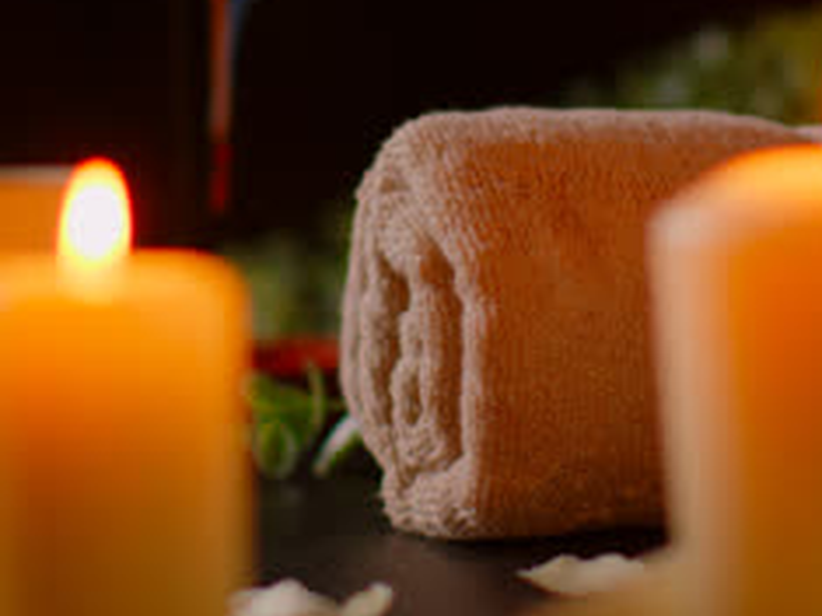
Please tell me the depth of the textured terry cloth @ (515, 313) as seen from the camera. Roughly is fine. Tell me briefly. The textured terry cloth @ (515, 313) appears at a camera distance of 77 centimeters.
